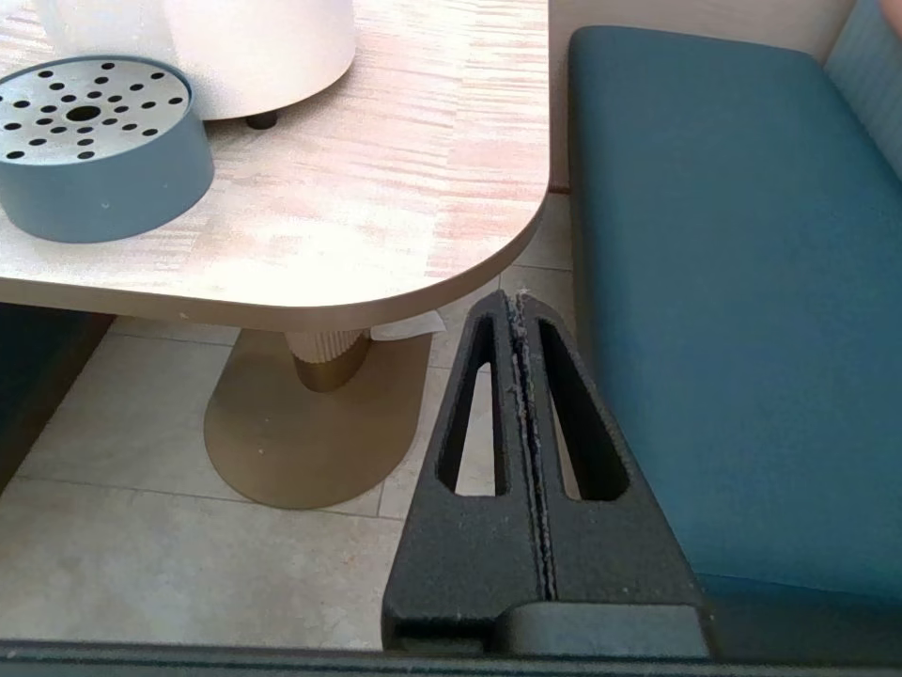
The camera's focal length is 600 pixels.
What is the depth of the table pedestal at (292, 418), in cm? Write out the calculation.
Physical span ≈ 38.4 cm
Edge pixels: (205, 418), (417, 420)
Span in the image = √((417 − 205)² + (420 − 418)²) = 212 px
Distance = focal length × physical span / span in the image = 600 × 38.4 / 212 = 108.7 cm
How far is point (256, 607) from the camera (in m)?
0.89
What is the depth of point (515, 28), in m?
0.55
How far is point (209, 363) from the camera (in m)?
1.18
